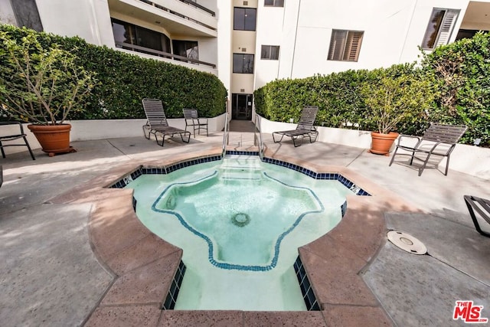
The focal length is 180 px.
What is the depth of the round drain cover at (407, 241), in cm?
172.1
